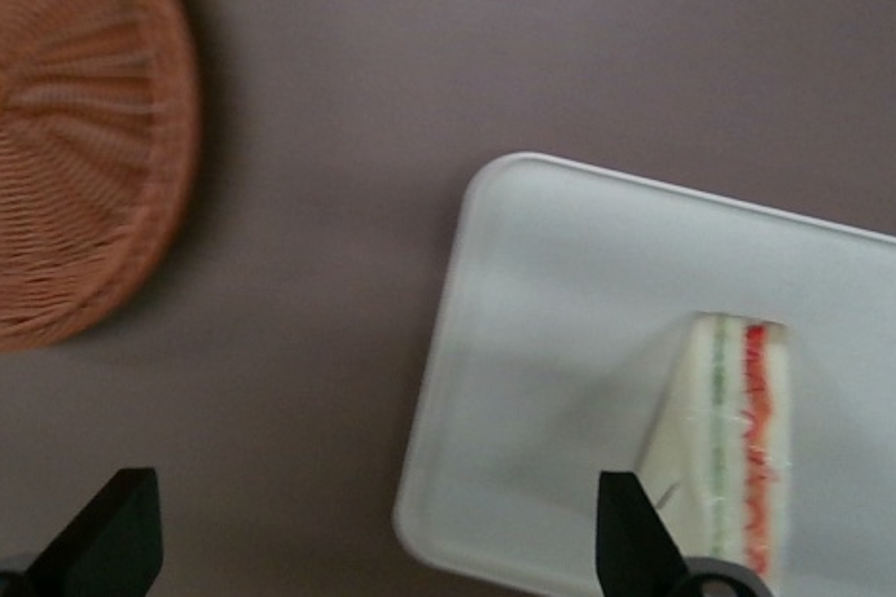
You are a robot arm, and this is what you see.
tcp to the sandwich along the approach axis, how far Roughly 196 millimeters ahead of the tips.
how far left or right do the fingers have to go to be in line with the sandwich 164 millimeters right, approximately.
